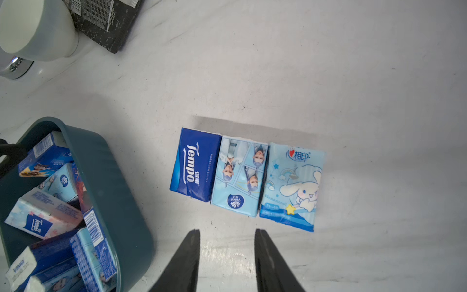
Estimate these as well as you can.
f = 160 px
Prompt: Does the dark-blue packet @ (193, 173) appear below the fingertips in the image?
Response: No.

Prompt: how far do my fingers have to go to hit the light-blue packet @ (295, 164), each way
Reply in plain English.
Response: It's 6.6 centimeters right, 0.2 centimeters up and 7.2 centimeters forward.

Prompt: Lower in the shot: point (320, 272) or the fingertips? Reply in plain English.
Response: In the shot, point (320, 272) appears lower than the fingertips.

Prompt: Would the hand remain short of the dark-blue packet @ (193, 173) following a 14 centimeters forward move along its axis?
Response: no

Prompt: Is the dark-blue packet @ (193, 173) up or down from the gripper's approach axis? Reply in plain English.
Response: In the gripper's own frame, pointing straight at the dark-blue packet @ (193, 173) requires the gripper to move down.

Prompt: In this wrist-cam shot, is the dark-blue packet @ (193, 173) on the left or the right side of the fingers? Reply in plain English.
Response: Should be left.

